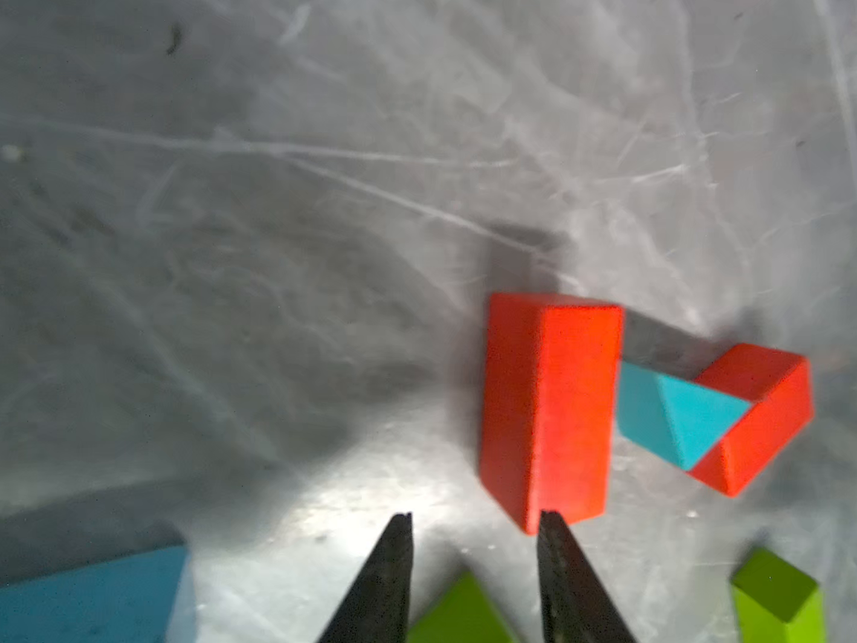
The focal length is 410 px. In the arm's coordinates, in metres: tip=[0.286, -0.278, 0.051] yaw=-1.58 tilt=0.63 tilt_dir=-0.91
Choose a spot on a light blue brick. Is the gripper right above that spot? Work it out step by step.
Light blue brick: at (46, 610)
Where the gripper would land: (431, 463)
Offset right in the image ≈ -0.083 m
Offset up in the image ≈ -0.003 m
Image right, in the arm's axes = (cos(yaw), sin(yaw)) = (cos(-1.58), sin(-1.58)) = (-0.009, -1.000)
Image up, in the arm's axes = (-sin(yaw), cos(yaw)) = (1.000, -0.009)
Move = offset right × image right + offset up × image up = -0.083 × (-0.009, -1.000) + (-0.003) × (1.000, -0.009) = (-0.002, 0.083) m
Target = tip + move = (0.286, -0.278) + (-0.002, 0.083) = (0.284, -0.195) m
Distance to move = √((-0.002)² + 0.083²) = 0.083 m
Lined up (within 0.02 m)? 0.083 ≥ 0.02, so no
